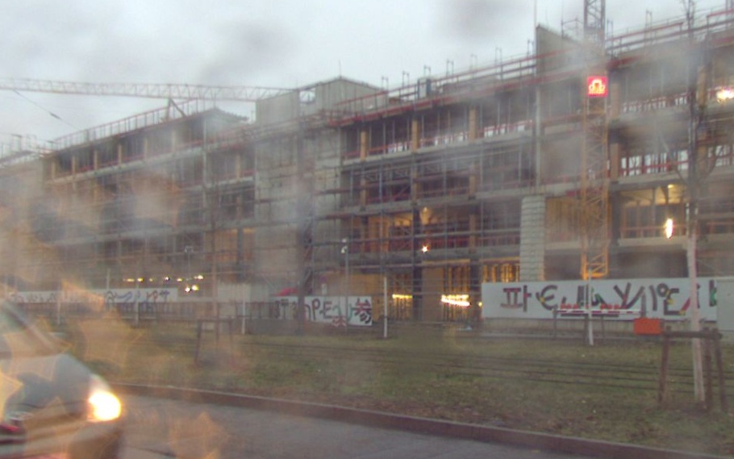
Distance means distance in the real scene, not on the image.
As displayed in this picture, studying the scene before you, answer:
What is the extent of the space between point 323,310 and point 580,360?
39.0 metres

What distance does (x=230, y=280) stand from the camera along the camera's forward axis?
243ft

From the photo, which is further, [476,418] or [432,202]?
[432,202]

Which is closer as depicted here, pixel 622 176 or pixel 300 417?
pixel 300 417

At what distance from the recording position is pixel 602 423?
8.85 metres

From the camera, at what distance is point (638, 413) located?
10326mm

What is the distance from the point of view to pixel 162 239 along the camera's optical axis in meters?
80.6

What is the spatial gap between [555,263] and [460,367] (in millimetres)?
35302

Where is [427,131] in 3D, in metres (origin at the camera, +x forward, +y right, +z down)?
(66.28, 4.99, -7.70)

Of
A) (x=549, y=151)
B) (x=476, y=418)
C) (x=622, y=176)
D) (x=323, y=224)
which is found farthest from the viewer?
(x=323, y=224)

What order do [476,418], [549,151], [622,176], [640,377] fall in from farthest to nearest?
[549,151] > [622,176] > [640,377] > [476,418]

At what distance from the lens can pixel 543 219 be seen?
44952mm

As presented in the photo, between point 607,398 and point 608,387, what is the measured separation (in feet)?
6.37

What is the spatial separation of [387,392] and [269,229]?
187ft

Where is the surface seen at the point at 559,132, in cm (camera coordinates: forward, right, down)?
(5190, 1246, -605)

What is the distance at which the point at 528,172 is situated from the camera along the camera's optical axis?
172 ft

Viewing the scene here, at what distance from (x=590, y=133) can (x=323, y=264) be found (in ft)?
84.9

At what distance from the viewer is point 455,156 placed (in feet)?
186

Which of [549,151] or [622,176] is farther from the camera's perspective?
[549,151]

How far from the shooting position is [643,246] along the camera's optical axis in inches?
1862

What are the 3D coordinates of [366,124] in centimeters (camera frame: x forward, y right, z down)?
(6348, 7, -791)

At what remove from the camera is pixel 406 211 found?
60.6 metres

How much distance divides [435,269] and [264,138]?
80.3 ft
